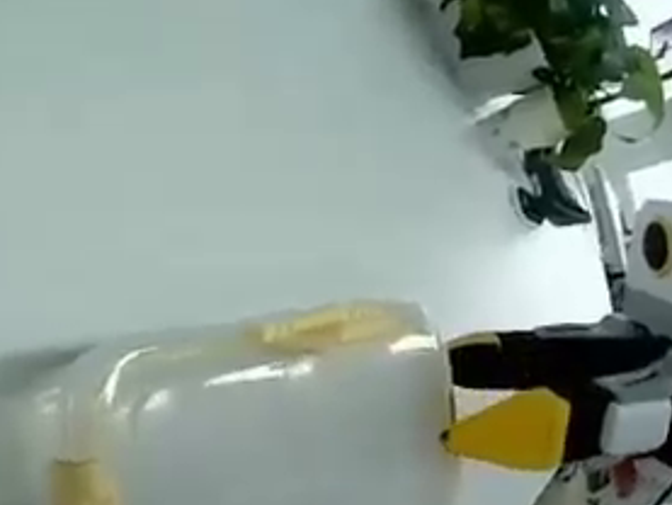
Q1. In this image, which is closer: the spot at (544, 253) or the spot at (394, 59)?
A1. spot at (394, 59)

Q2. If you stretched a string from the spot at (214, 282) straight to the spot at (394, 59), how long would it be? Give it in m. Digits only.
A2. 0.325

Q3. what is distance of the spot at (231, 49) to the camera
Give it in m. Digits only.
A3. 0.277

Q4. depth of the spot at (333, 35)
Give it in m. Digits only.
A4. 0.379

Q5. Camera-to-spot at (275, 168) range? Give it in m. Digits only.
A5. 0.277

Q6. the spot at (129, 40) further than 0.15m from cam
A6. yep

